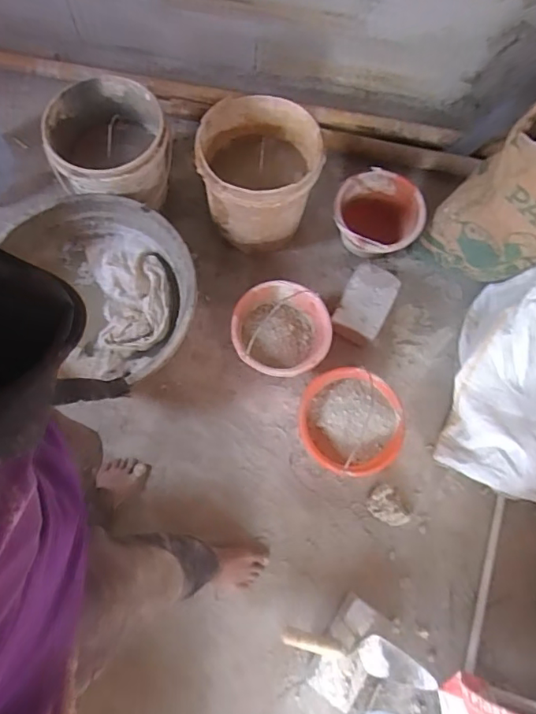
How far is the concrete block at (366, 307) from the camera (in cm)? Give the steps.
Opposite edges: (383, 268), (348, 338)
Actual size: about 20.2 cm
Apparent size = sqrt((383 - 348)^2 + (338 - 268)^2) = 78 px
Focal length: about 520 px
Distance from the camera = focal length * actual size / apparent size = 520 * 20.2 / 78 = 134.7 cm
